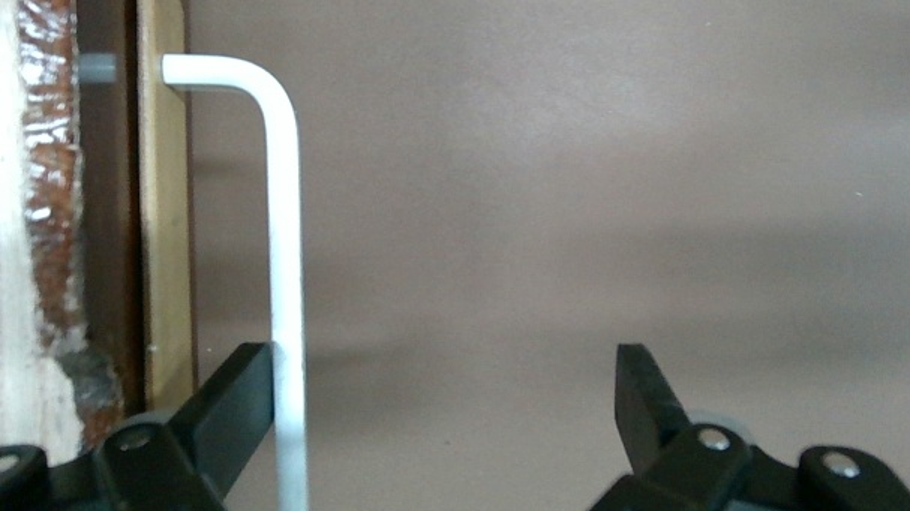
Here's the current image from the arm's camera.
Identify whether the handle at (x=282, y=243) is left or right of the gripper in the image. left
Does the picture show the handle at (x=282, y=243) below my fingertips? no
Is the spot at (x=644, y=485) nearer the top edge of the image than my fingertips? no
